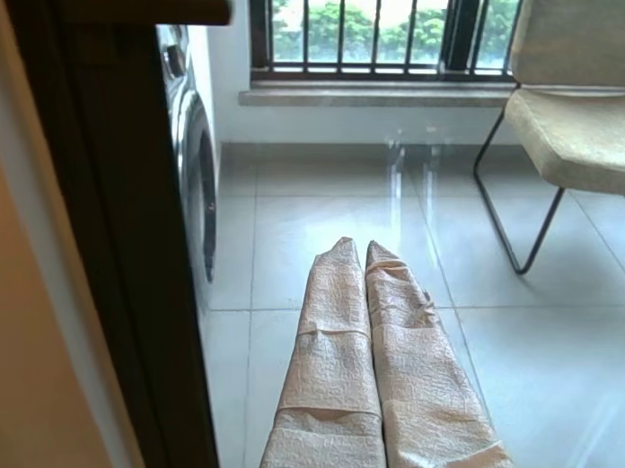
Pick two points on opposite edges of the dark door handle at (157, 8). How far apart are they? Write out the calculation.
True span: about 12.2 cm
Edge pixels: (61, 6), (232, 11)
Apparent span = sqrt((232 - 61)^2 + (11 - 6)^2) = 171 px
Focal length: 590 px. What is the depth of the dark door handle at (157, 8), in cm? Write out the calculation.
Depth = focal length * true span / apparent span = 590 * 12.2 / 171 = 42.1 cm
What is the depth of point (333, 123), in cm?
203.9
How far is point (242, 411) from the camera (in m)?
1.380
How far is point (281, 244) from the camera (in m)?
1.780
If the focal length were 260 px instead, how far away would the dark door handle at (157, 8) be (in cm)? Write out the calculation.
Depth = focal length * true span / apparent span = 260 * 12.2 / 171 = 18.5 cm
